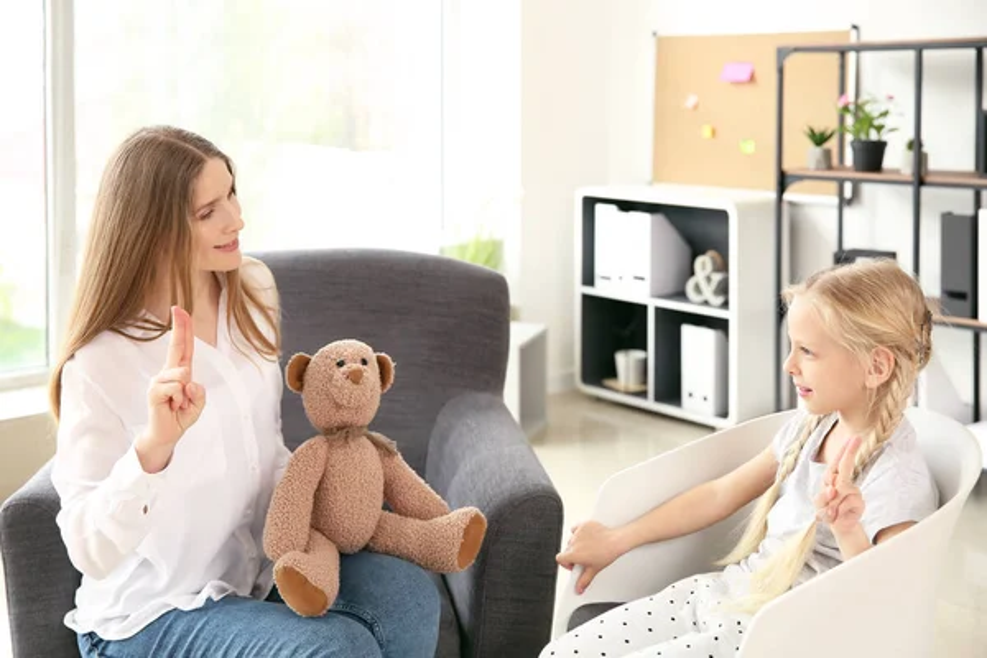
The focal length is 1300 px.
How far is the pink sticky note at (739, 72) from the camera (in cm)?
446.1
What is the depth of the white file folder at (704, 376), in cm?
438.7
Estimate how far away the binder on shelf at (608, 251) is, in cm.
464.5
